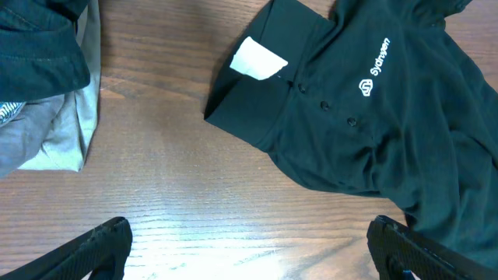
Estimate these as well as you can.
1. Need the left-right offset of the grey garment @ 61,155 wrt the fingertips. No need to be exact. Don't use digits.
Left eighteen centimetres.
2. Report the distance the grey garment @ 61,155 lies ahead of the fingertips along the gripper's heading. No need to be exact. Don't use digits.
Thirteen centimetres.
